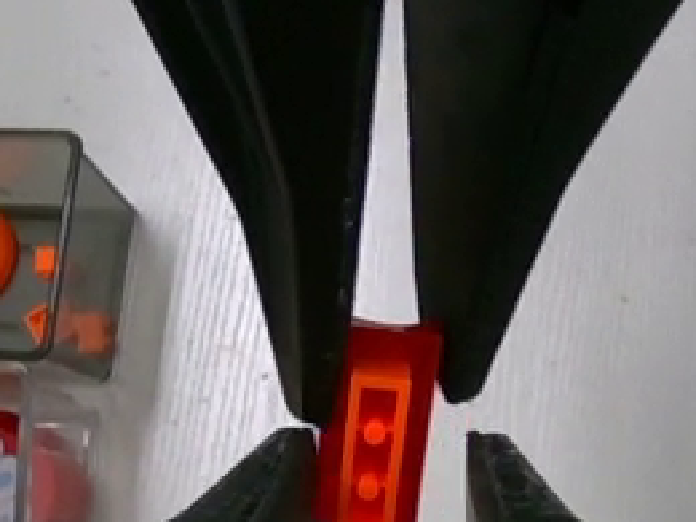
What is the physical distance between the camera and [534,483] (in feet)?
0.379

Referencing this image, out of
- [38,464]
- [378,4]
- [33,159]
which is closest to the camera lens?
[378,4]

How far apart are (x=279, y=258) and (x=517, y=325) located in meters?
0.267

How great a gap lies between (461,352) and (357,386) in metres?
0.015

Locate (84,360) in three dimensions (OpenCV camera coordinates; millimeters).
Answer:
(-94, 36, 380)

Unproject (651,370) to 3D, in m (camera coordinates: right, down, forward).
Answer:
(0.111, 0.040, 0.375)

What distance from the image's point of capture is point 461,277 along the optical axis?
0.444 feet

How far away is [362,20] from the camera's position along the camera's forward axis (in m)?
0.105

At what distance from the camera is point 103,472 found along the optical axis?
0.397m

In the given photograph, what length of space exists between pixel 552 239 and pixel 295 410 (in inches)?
10.52

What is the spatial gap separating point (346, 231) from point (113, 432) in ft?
0.979

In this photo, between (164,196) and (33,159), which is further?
(164,196)

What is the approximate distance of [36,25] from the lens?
0.459m

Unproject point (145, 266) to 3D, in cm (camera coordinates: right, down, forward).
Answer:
(-7.9, 0.3, 41.9)

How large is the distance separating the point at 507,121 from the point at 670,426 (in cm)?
27.9

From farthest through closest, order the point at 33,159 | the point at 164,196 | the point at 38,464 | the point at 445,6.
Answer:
the point at 164,196, the point at 33,159, the point at 38,464, the point at 445,6

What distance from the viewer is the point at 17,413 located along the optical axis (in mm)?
376

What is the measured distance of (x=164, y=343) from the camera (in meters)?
0.408

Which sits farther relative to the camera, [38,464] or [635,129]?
[635,129]

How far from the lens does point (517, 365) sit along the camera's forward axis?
0.383 m

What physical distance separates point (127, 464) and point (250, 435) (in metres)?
0.048

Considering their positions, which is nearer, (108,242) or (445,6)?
(445,6)

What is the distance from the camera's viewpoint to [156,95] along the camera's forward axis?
1.445 ft
